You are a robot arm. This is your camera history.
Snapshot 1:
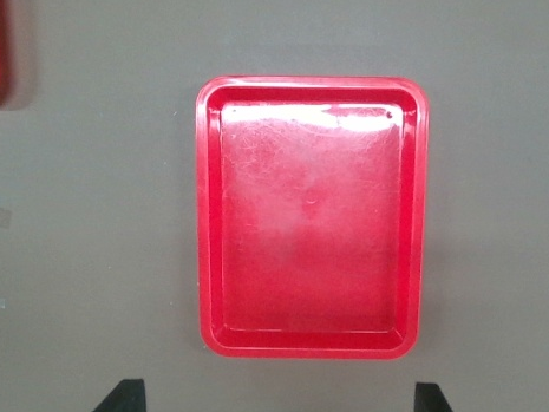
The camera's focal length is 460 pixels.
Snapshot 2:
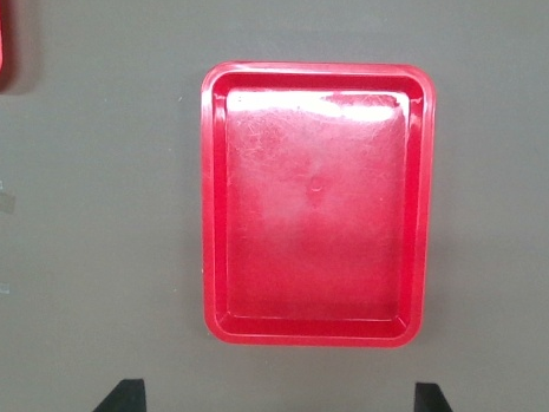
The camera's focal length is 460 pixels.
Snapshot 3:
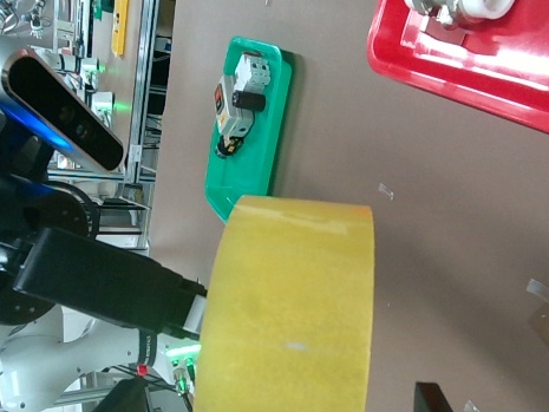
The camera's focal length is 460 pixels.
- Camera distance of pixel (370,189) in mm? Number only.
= 531
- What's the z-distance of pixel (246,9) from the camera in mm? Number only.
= 919
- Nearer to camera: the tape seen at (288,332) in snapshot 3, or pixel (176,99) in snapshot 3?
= tape seen at (288,332) in snapshot 3
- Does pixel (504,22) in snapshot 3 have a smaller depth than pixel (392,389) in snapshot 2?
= yes
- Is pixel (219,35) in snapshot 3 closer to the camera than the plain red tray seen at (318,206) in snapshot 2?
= no
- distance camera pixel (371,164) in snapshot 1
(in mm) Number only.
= 545
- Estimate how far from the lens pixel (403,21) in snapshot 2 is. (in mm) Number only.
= 524
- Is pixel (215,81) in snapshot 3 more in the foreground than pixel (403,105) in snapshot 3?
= no
